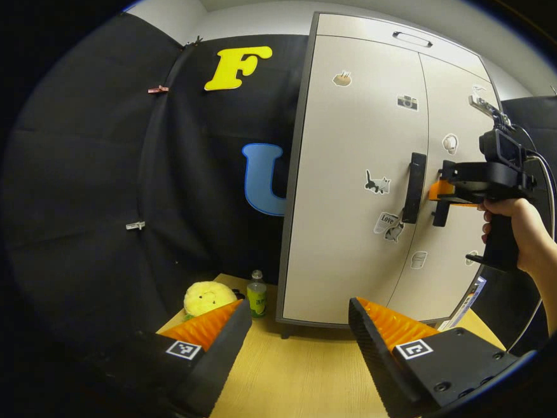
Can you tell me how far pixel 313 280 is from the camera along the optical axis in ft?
1.355

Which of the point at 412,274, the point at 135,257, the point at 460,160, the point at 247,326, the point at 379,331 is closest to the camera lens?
the point at 379,331

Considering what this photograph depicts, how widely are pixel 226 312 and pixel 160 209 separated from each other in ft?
2.839

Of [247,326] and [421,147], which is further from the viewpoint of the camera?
[421,147]

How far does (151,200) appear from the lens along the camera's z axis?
2.612 ft

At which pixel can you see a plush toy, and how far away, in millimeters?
(206, 298), 543 millimeters

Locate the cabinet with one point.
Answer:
[362, 185]

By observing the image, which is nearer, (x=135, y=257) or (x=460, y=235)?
(x=460, y=235)

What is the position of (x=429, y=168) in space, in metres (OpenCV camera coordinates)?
(0.295, -0.090, 0.312)

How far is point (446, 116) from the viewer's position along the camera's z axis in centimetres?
27.5

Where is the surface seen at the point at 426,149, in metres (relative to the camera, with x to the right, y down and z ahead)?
(0.290, -0.133, 0.306)

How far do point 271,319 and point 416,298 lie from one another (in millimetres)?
455

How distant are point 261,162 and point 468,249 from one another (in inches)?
29.19

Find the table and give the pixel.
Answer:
(299, 382)

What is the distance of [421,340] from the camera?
0.062 meters

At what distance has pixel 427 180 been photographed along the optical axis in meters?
0.318

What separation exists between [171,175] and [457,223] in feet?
3.307

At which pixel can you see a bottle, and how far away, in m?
[256,293], 0.564 m

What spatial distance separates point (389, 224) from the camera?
1.160 feet

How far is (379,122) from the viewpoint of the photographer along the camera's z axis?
12.63 inches

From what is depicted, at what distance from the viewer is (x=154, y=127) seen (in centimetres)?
70.7
